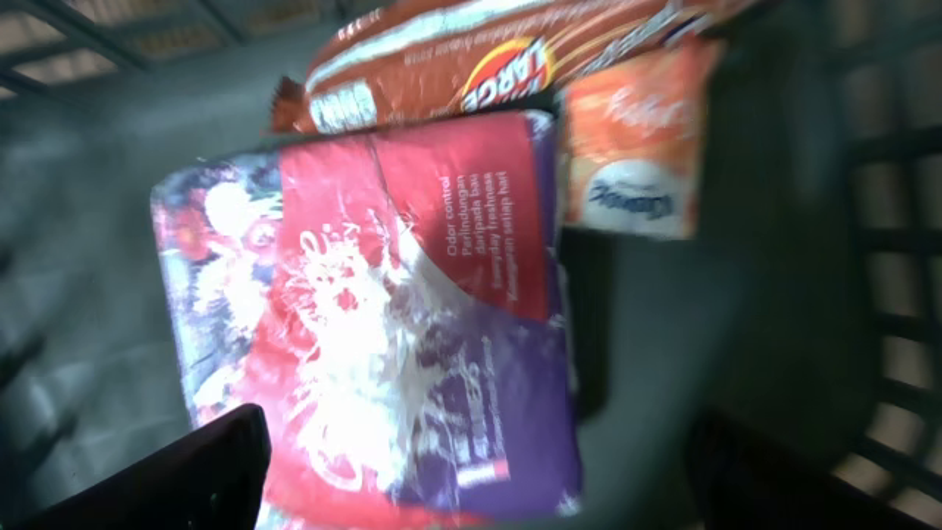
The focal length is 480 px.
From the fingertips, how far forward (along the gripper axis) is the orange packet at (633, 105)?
9.5 cm
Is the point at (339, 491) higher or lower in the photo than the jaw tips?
lower
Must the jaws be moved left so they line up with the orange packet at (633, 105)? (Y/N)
N
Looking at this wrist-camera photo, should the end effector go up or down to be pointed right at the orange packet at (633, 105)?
up
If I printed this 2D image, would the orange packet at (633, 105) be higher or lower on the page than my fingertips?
higher
